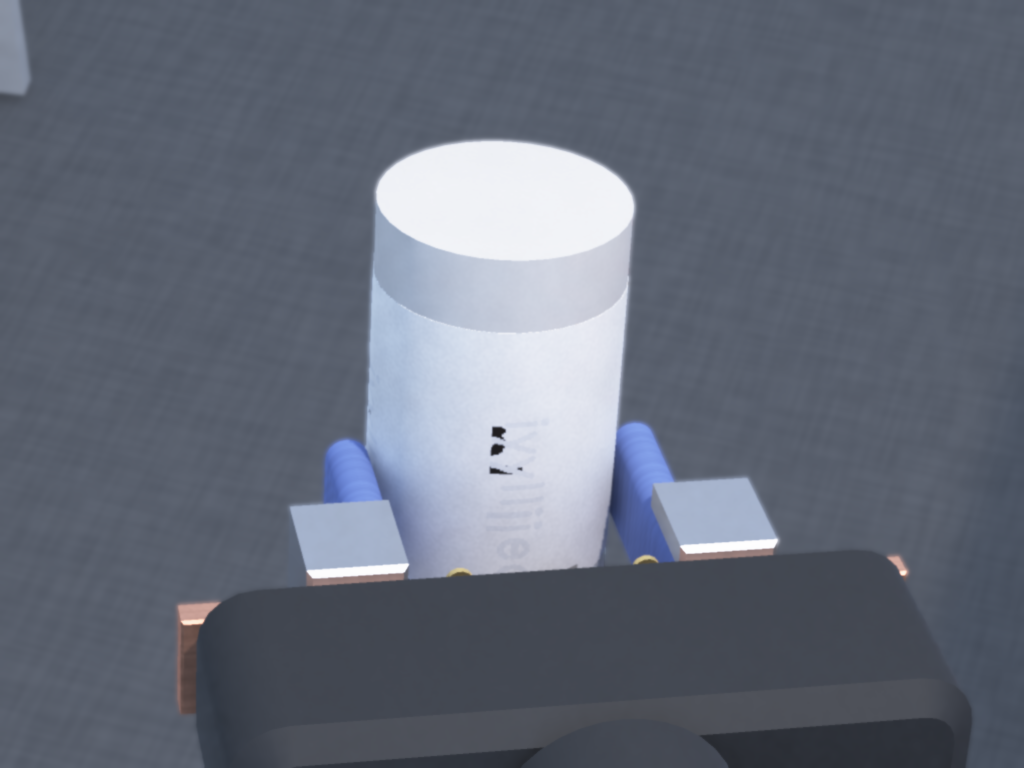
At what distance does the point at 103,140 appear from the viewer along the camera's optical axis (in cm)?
200.3

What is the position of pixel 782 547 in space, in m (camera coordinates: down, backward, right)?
(0.085, -1.781, 0.141)

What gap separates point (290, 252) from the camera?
1.936 metres

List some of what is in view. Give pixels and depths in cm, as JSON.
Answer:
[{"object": "bottle", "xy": [497, 355], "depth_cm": 61.9}]

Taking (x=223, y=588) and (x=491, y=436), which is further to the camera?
(x=223, y=588)

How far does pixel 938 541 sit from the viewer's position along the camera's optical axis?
5.850 ft

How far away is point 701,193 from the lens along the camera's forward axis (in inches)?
77.45

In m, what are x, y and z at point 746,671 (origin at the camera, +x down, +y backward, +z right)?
(0.049, -0.576, 0.040)

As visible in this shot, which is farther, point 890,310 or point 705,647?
point 890,310

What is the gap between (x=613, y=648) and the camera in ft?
1.902

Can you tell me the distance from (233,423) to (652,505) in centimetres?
122.2

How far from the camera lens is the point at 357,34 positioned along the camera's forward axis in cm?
206.7

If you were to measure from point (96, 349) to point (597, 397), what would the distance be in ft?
4.179

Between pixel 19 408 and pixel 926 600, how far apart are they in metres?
0.501

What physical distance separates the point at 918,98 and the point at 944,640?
1.360 ft

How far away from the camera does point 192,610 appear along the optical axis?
0.599 meters

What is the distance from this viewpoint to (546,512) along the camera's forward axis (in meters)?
0.640

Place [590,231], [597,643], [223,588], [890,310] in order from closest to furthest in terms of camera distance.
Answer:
[597,643]
[590,231]
[223,588]
[890,310]
